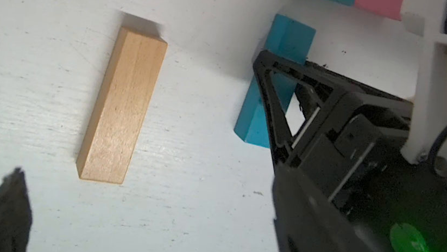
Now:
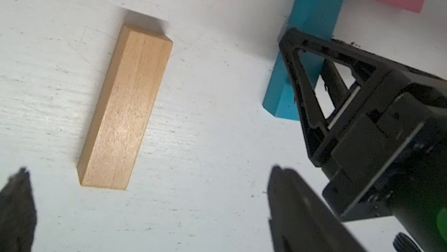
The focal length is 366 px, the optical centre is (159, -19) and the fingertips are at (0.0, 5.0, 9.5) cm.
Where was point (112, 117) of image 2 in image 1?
[109, 114]
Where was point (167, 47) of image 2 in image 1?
[162, 48]
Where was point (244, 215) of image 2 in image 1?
[236, 214]
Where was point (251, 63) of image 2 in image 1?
[241, 66]
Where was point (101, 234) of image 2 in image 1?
[98, 229]
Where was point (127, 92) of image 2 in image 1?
[124, 90]
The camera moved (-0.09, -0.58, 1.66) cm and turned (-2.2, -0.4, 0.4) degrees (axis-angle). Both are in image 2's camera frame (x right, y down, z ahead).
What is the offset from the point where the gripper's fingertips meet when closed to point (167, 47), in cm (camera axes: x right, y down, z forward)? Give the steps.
Match in image 1: (162, 48)
Lens distortion: small, but non-square pixels can throw off triangulation
Estimated depth ≈ 21.1 cm
Right of the camera ≈ 0.5 cm
Down from the camera ≈ 3.6 cm
From the fingertips = (right, down, depth) − fingertips = (0.5, 3.6, 21.1) − (0.0, 5.0, 9.5) = (0.5, -1.4, 11.6) cm
Would closing now pinch that exact spot? no
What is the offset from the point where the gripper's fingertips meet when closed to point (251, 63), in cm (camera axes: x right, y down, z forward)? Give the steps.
Match in image 1: (241, 66)
Lens distortion: small, but non-square pixels can throw off triangulation
Estimated depth ≈ 25.2 cm
Right of the camera ≈ 6.4 cm
Down from the camera ≈ 5.3 cm
From the fingertips = (right, down, depth) − fingertips = (6.4, 5.3, 25.2) − (0.0, 5.0, 9.5) = (6.4, 0.3, 15.7) cm
Would closing now pinch that exact spot? no
